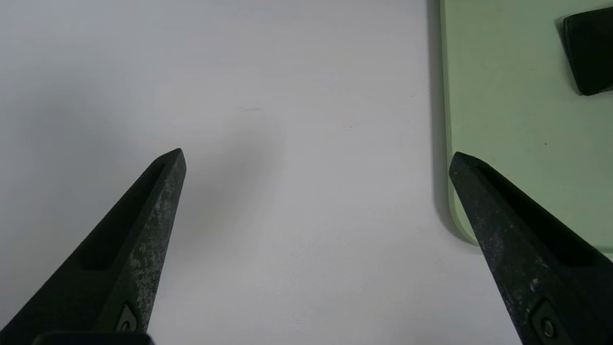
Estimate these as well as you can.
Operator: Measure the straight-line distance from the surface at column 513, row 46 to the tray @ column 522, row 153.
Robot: 95 millimeters
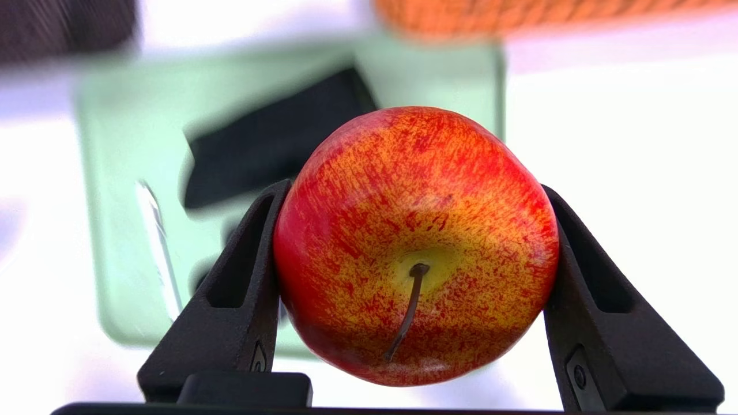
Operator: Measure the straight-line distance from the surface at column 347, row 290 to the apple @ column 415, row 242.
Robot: 19 millimeters
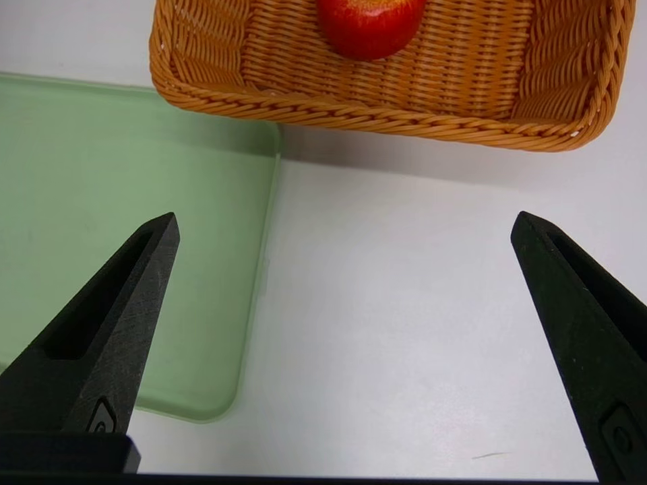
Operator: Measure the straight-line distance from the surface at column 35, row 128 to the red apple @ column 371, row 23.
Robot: 316 millimeters
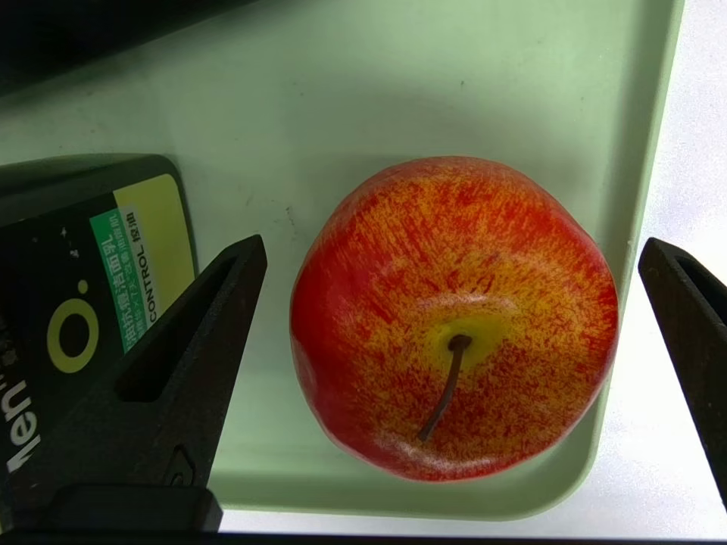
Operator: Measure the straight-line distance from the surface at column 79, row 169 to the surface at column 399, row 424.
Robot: 97 millimeters
